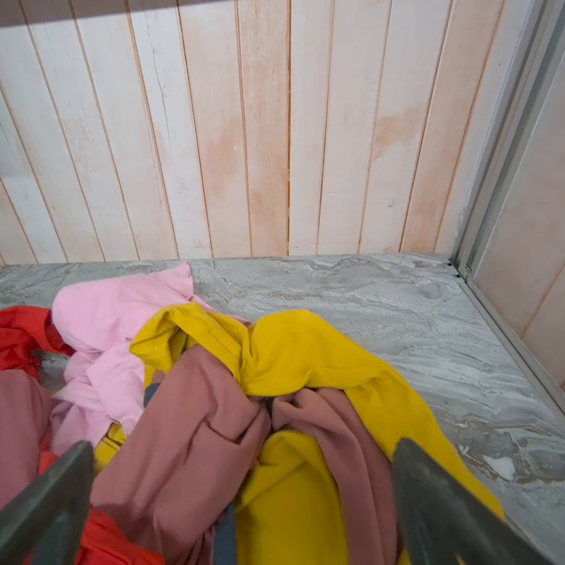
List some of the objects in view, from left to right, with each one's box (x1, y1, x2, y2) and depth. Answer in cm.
- dusty pink cloth: [52, 263, 214, 455]; 34.4 cm
- dusty pink cloth: [90, 346, 270, 565]; 23.5 cm
- yellow cloth: [130, 303, 504, 565]; 26.6 cm
- dusty pink cloth: [272, 387, 401, 565]; 18.9 cm

